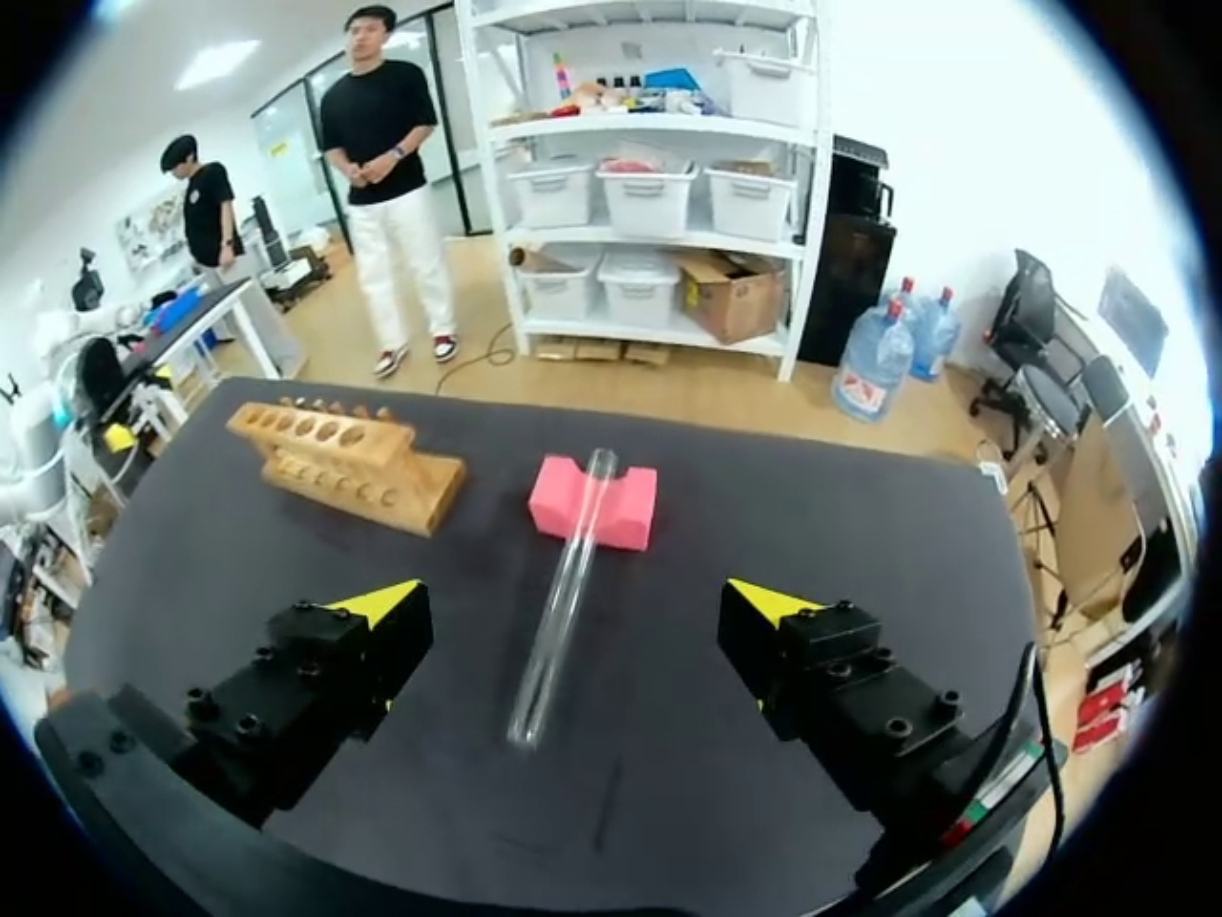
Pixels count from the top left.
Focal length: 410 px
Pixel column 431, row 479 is 1.5cm above the tabletop.
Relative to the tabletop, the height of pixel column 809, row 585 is 0.0cm.
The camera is 25.2cm above the tabletop.
